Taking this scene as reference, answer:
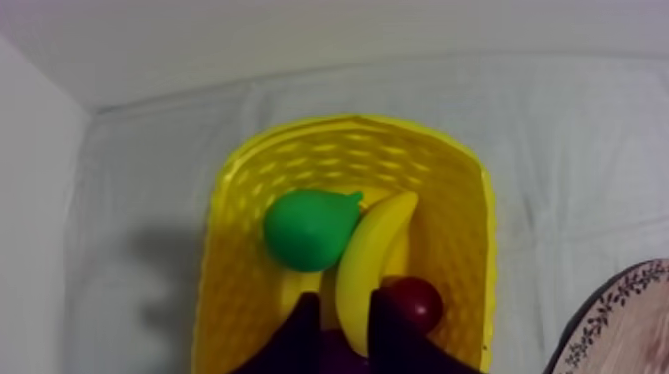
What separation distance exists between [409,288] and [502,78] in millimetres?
260

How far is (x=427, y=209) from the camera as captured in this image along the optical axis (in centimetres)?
30.8

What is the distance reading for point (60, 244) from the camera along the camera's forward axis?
0.367m

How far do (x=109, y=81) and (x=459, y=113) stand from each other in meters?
0.392

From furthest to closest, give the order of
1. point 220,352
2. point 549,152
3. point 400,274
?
point 549,152 > point 400,274 > point 220,352

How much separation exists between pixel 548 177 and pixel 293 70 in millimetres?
294

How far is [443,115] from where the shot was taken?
383 millimetres

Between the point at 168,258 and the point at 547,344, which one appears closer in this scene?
the point at 547,344

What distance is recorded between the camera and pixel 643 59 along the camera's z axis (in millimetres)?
380

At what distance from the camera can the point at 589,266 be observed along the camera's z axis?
317 mm

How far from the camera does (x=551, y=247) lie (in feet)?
1.077

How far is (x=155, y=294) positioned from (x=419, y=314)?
0.256 m

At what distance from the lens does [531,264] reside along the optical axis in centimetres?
32.6

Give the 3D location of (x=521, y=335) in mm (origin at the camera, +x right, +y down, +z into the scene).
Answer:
(172, 136, 307)

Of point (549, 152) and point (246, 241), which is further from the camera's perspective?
point (549, 152)

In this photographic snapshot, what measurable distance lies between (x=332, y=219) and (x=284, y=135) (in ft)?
0.243

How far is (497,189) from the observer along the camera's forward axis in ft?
1.156

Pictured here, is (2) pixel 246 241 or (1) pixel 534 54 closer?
(2) pixel 246 241

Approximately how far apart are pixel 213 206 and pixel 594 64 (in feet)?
1.502

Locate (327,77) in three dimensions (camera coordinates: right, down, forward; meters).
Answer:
(-0.008, -0.119, 0.411)

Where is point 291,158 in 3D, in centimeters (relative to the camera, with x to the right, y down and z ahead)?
(-3.2, -2.1, 28.9)

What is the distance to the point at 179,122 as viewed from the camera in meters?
0.407

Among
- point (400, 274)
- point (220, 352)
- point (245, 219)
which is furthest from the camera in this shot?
point (400, 274)
